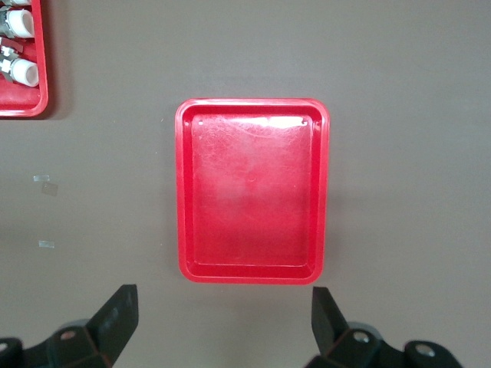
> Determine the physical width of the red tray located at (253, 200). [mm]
It's about 265 millimetres across.
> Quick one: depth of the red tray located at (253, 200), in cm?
It's roughly 55.5 centimetres from the lens.
